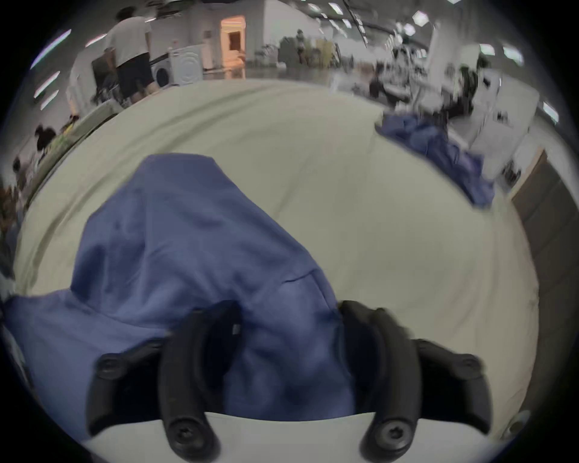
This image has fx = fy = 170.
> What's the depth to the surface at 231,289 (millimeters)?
Its depth is about 92 mm.
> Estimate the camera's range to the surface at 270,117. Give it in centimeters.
That's 21.6 cm.
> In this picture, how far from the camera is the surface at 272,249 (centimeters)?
I'd estimate 10.2 cm.
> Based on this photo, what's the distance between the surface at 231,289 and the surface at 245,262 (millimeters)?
Estimated: 18 mm.
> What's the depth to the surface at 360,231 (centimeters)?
That's 12.9 cm.
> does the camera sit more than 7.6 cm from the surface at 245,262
Yes.
